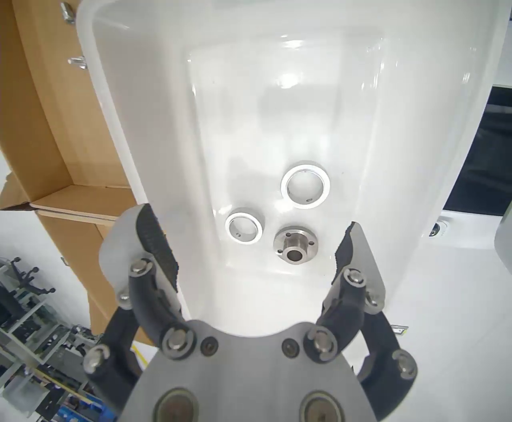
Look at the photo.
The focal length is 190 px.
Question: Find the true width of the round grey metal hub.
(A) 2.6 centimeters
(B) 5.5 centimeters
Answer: (B)

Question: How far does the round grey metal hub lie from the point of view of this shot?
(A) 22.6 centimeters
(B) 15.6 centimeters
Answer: (A)

